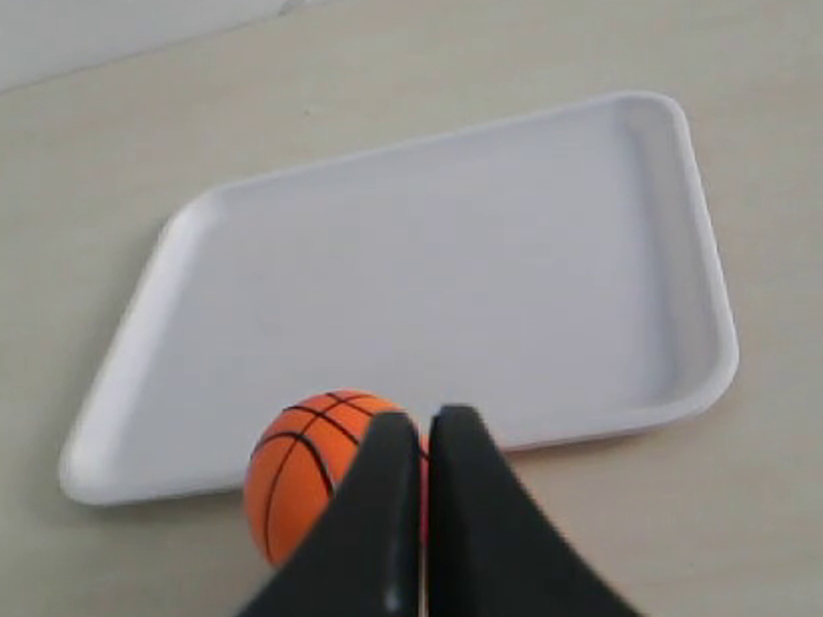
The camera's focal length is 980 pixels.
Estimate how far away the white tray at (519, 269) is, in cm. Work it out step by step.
Actual span ~ 26.5 cm
Edges: (95, 385), (713, 242)
Span in the image = sqrt((713 - 95)**2 + (385 - 242)**2) = 634 px
Distance = focal length * actual span / span in the image = 980 * 26.5 / 634 = 41.0 cm
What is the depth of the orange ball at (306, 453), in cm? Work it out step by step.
Actual span ~ 5.0 cm
Edges: (250, 529), (354, 391)
Span in the image = sqrt((354 - 250)**2 + (529 - 391)**2) = 173 px
Distance = focal length * actual span / span in the image = 980 * 5.0 / 173 = 28.3 cm
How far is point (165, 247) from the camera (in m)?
0.493
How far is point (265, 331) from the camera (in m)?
0.431
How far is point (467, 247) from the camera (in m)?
0.429
